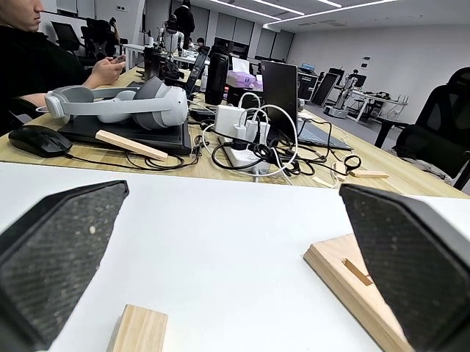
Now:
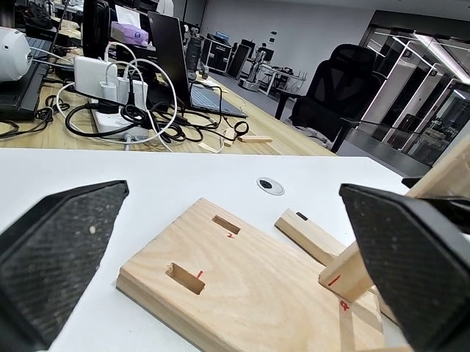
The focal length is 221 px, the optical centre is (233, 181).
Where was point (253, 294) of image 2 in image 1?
hidden
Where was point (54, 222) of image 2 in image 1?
on the gripper
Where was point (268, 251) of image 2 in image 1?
hidden
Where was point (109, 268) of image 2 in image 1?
[276, 289]
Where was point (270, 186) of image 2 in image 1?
hidden
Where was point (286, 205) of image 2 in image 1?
hidden
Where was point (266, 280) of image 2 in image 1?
hidden
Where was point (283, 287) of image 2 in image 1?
hidden
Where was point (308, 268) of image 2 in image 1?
out of view
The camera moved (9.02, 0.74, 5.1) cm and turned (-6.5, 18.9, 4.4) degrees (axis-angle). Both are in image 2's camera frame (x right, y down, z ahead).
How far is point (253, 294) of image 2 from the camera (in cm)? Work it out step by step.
In image 1: hidden, so can't triangulate
Estimated depth ≈ 21.1 cm
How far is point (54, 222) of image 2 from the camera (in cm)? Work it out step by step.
In image 1: it moves with the camera, so can't triangulate
Estimated depth ≈ 5.5 cm
